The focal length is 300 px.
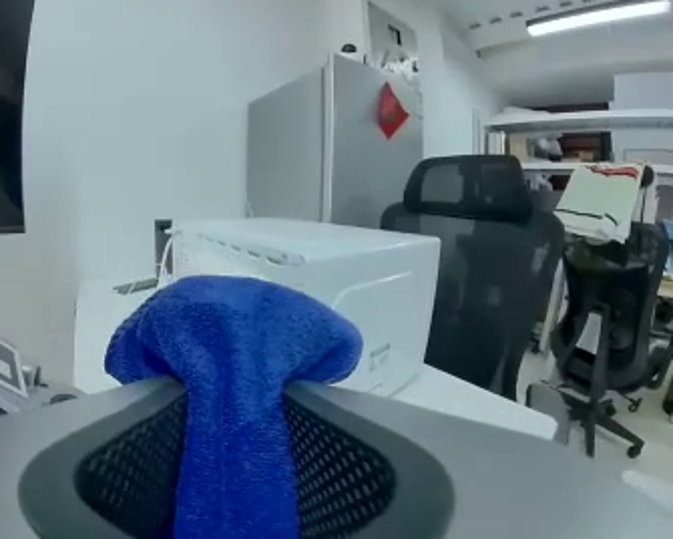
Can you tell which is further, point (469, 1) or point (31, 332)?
point (469, 1)

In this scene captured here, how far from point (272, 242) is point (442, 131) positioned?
6.628 feet

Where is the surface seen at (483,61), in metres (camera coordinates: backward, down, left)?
(-2.972, -2.236, -1.799)

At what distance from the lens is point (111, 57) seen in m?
0.719

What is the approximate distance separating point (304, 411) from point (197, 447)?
1.46 inches

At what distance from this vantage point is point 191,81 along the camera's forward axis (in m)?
0.963

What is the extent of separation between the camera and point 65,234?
0.757m

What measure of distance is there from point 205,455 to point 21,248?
113.9 cm

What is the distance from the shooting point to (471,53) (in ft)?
9.072

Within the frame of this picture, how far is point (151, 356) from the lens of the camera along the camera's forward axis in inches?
3.65

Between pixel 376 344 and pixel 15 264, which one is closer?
pixel 376 344

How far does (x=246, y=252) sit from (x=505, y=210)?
721mm

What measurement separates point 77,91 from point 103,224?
19.63 inches

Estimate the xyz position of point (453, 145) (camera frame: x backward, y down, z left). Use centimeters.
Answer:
(-258.2, -104.7, -106.9)

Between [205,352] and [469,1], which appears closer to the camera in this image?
[205,352]

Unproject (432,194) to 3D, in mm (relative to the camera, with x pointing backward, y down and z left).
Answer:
(-906, -217, -293)

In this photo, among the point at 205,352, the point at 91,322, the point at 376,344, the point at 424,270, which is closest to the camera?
the point at 205,352

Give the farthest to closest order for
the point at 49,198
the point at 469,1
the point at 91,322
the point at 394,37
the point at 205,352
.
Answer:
the point at 469,1 → the point at 394,37 → the point at 49,198 → the point at 91,322 → the point at 205,352

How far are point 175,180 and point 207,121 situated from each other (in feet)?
0.932

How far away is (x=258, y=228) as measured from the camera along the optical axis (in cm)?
50.8

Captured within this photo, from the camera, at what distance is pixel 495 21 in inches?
97.25

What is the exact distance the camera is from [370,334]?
40.5 centimetres

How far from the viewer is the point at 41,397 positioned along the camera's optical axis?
17.0 cm
